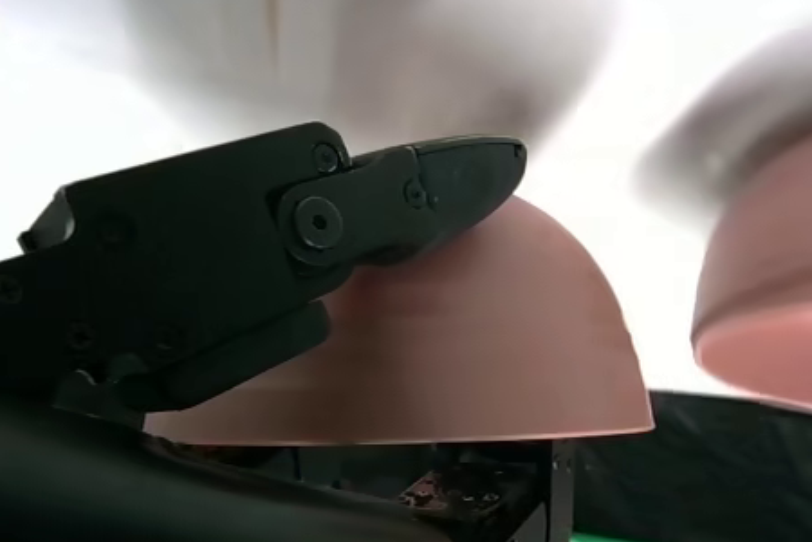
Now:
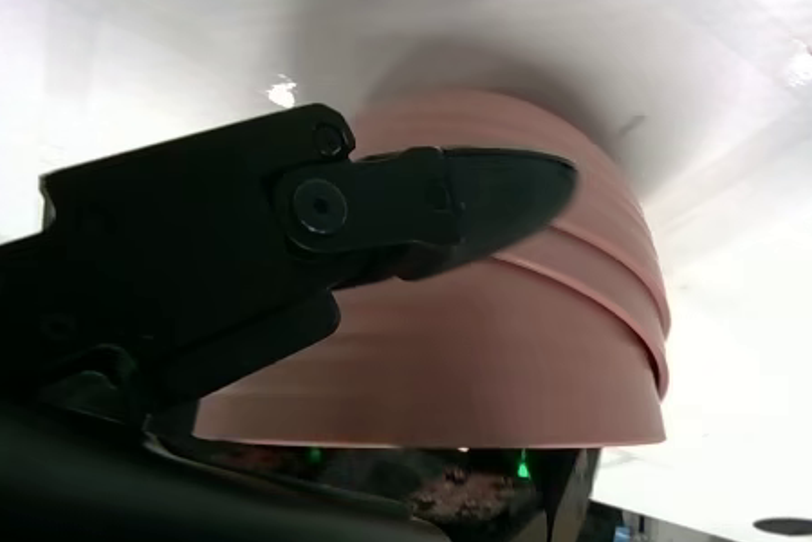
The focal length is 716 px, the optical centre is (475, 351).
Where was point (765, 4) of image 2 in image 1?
out of view
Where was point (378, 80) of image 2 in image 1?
[784, 128]
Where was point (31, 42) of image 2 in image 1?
hidden
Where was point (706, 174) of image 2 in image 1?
out of view
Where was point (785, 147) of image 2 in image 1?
out of view
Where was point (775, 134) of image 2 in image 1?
out of view
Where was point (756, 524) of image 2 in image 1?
out of view
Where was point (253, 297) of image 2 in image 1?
on the gripper
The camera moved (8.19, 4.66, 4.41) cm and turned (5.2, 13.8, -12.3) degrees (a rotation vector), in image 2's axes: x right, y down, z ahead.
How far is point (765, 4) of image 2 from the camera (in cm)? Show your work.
Same point in image 1: out of view, so can't triangulate
Depth ≈ 17.1 cm
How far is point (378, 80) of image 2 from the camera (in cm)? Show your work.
Same point in image 1: (784, 128)
Lens distortion: small
Corrected for the turn = (784, 128) rotated by (-5.2, -13.8, 12.3) degrees = (622, 257)
Shift in x = 622 - 378 = 244 px
Pixels from centre = 622 - 475 = 147 px
Depth = (focal length * move right - pixels from centre * move ahead) / shift = (716 * 8.19 - 147 * 4.41) / 244 = (5864.04 - 648.27) / 244 = 5215.77 / 244 = 21.4 cm
